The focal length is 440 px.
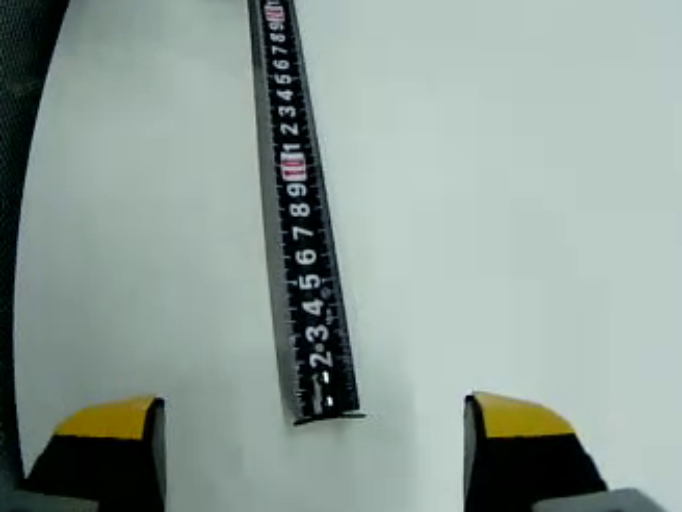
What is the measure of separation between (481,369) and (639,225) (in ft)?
0.398

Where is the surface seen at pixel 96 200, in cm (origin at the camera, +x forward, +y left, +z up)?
(18.7, 11.7, 2.4)

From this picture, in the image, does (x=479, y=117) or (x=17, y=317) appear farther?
(x=479, y=117)

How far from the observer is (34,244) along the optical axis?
0.586 feet

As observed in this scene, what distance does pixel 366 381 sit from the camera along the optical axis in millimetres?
172

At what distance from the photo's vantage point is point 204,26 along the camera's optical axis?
0.222 m

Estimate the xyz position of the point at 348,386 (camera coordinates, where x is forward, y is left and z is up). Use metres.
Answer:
(0.157, -0.003, -0.048)

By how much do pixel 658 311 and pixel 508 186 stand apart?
108 mm

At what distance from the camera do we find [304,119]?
19.5cm

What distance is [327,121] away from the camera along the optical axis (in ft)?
0.674

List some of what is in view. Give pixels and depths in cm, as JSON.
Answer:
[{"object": "blade", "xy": [300, 244], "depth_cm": 17.5}]

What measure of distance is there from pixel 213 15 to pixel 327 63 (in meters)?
0.080

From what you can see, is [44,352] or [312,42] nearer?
[44,352]

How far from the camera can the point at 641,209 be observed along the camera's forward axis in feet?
0.663

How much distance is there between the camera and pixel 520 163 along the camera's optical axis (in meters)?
0.205

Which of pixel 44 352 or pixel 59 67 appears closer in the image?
pixel 44 352

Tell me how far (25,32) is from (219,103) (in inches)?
6.99

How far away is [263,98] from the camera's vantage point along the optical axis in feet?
0.653
